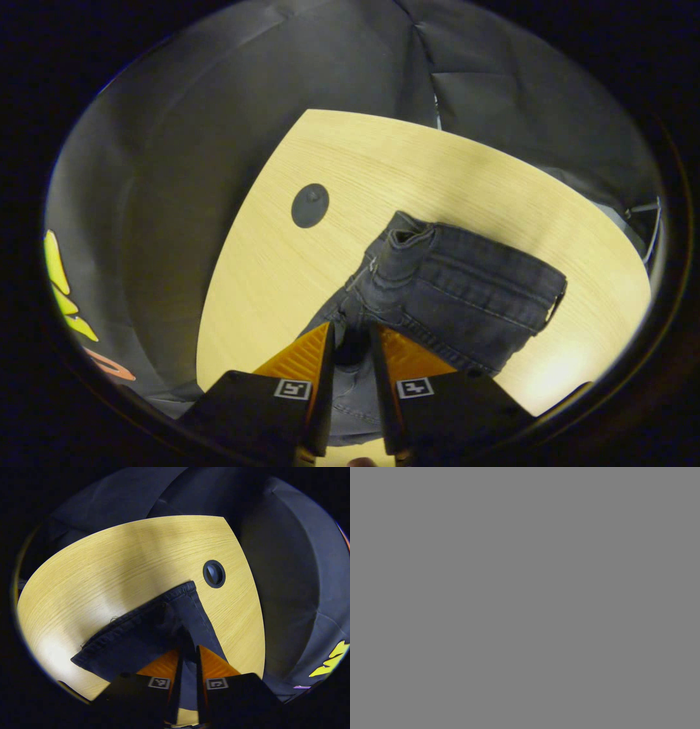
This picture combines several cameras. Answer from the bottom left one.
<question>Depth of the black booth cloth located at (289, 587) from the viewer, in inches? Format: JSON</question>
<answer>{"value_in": 6.5}</answer>
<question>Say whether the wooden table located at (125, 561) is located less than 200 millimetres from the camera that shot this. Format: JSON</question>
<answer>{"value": true}</answer>
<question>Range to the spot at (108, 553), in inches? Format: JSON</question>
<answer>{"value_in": 4.5}</answer>
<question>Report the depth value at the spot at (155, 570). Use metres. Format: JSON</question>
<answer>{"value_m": 0.141}</answer>
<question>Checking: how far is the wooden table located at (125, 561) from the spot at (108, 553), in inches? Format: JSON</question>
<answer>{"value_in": 1.1}</answer>
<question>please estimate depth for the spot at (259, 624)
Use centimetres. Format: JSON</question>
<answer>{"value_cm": 26.6}</answer>
